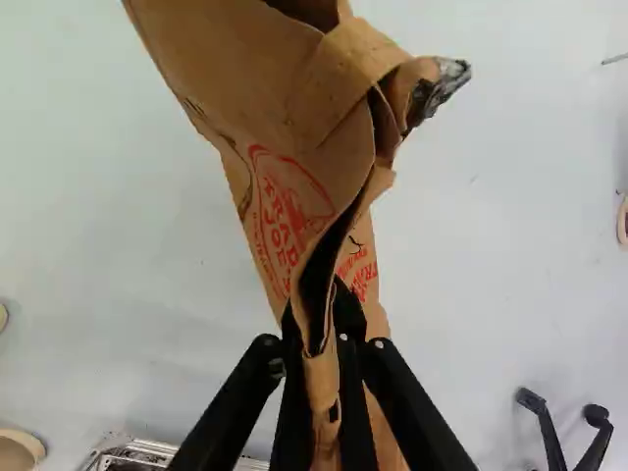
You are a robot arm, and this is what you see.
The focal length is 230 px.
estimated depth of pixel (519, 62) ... 78.5 cm.
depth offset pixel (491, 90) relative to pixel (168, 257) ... 17.7 cm.
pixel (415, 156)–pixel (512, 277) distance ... 52.4 cm.
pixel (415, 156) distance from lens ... 70.4 cm.
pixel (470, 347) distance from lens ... 74.5 cm.
